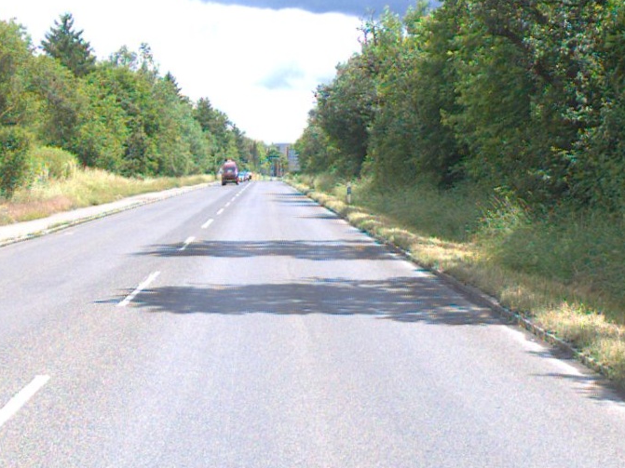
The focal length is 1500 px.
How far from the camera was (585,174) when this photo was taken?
29.9 m

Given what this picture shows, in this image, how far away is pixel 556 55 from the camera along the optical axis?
3015cm

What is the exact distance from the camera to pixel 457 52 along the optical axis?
48.0 meters

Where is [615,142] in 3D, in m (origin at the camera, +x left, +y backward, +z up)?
(-5.95, -29.52, 1.71)

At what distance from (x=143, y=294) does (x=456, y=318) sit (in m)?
4.73

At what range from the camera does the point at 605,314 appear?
52.3 ft

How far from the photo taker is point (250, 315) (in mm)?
16200

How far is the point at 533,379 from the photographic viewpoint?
1139 centimetres

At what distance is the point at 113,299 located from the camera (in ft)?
59.5

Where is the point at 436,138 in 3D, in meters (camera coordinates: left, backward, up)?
(-4.26, -51.83, 3.16)

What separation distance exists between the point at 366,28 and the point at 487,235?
48712 millimetres

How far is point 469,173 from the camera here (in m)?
49.1

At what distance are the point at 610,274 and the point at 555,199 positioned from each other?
35.4 ft

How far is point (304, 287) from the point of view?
20.0 meters

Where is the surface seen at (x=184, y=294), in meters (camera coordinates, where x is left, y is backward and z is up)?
(1.61, -19.02, -0.72)
